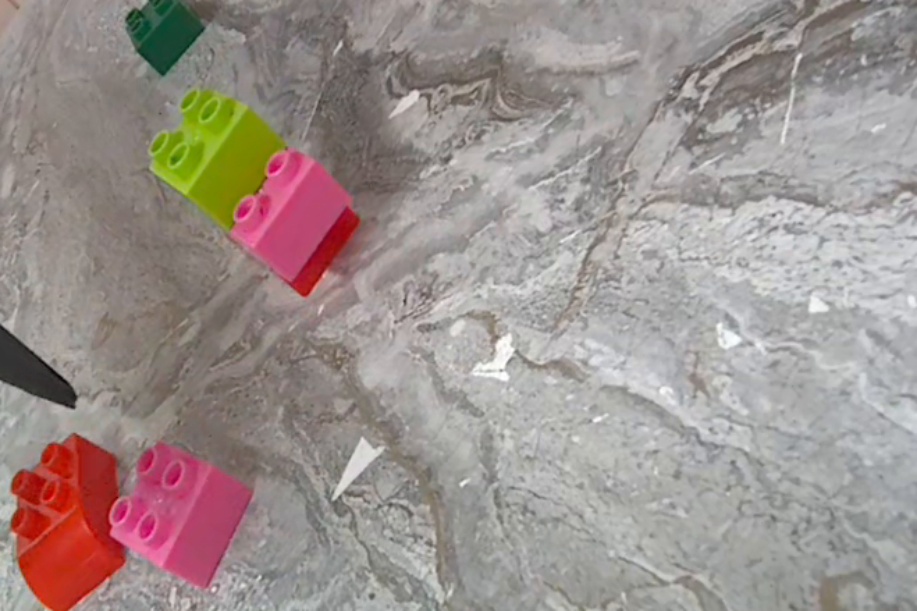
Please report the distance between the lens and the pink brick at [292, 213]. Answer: About 293 millimetres
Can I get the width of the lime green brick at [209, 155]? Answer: About 32 millimetres
